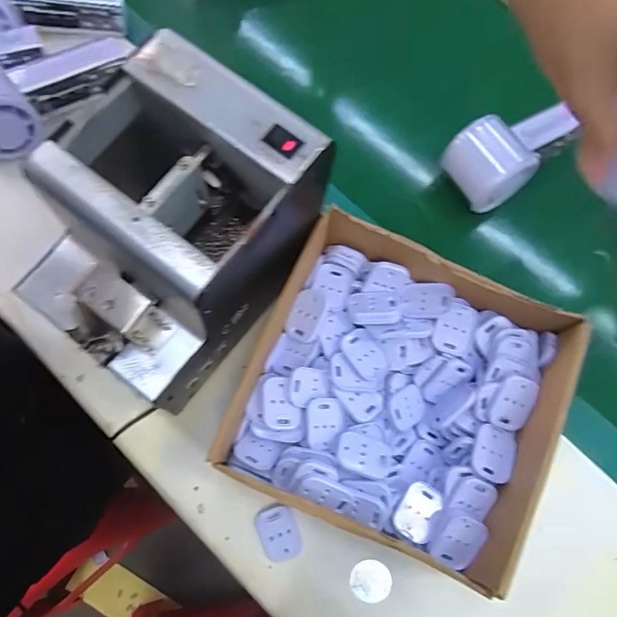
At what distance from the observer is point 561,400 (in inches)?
11.97

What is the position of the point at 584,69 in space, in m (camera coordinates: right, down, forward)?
(0.126, -0.107, 0.231)

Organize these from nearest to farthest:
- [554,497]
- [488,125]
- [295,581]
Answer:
[295,581], [554,497], [488,125]

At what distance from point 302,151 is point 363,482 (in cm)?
21.4

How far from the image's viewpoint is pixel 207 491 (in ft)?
1.015

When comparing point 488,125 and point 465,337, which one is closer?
point 465,337

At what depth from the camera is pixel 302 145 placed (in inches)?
9.73

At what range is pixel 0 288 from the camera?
349mm

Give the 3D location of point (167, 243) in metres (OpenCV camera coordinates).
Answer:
(-0.073, -0.032, 0.221)

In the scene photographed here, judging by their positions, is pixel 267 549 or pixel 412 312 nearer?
pixel 267 549

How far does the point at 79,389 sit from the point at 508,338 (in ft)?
1.106

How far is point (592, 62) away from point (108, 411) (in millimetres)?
362

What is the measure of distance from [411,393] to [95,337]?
0.232 meters

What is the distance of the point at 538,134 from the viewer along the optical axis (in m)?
0.434

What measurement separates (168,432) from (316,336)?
14.1 centimetres

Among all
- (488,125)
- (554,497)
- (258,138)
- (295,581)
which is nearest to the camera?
(258,138)

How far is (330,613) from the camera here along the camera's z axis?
29.2 cm

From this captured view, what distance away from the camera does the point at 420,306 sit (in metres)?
0.345

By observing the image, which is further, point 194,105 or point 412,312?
point 412,312

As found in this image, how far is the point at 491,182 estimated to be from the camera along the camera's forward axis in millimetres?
395

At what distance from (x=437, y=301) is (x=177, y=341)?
0.199 m

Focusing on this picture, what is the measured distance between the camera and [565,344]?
0.319m

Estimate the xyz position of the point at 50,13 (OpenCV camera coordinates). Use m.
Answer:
(-0.242, -0.270, 0.422)
